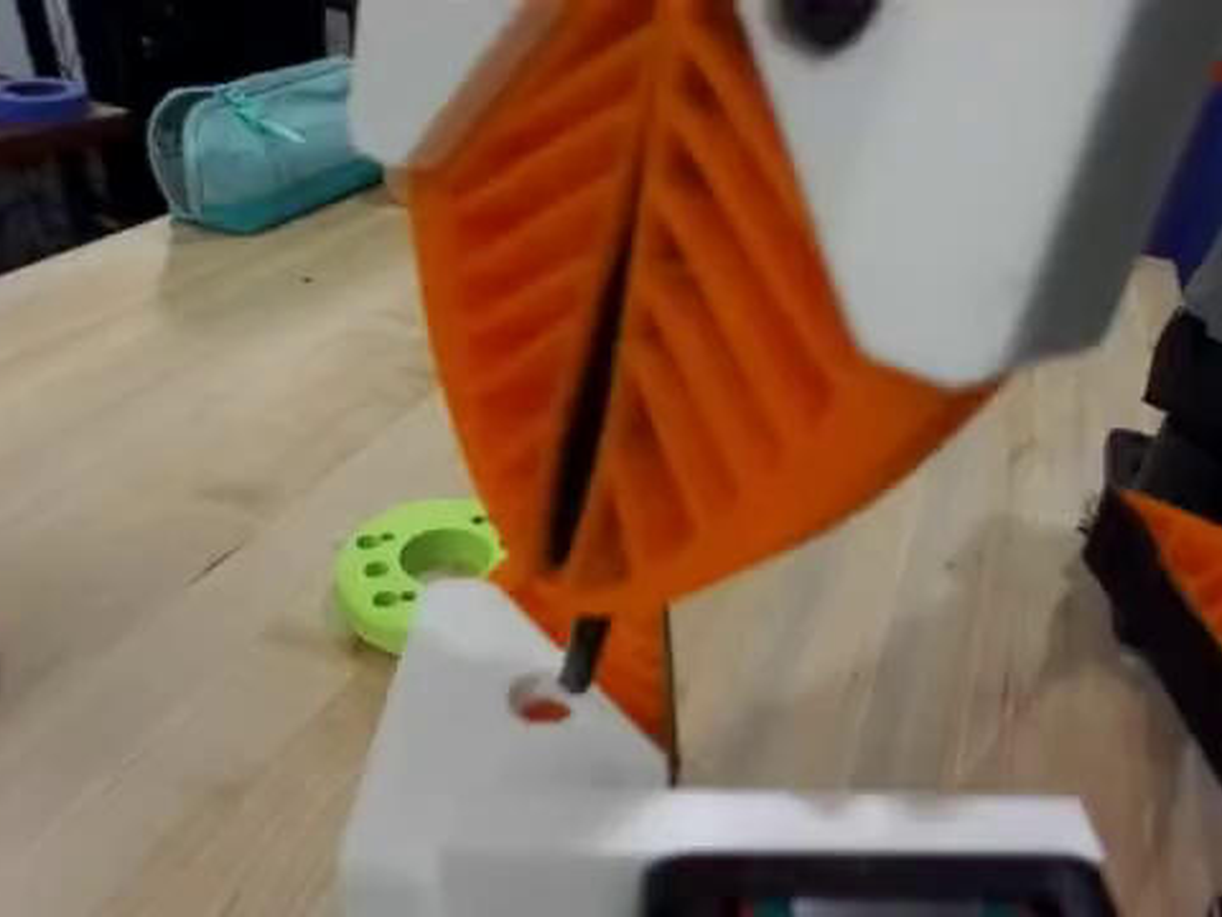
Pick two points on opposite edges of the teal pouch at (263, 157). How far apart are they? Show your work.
Real size ≈ 10.3 cm
Edge pixels: (241, 81), (282, 222)
Size in pixels = sqrt((282 - 241)^2 + (222 - 81)^2) = 147 px
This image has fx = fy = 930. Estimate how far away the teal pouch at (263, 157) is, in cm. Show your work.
Depth = focal length * real size / size in pixels = 930 * 10.3 / 147 = 65.2 cm
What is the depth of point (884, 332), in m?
0.092
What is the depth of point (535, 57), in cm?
12.1
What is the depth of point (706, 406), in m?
0.115
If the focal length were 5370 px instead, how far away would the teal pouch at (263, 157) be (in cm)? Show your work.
Depth = focal length * real size / size in pixels = 5370 * 10.3 / 147 = 376.3 cm
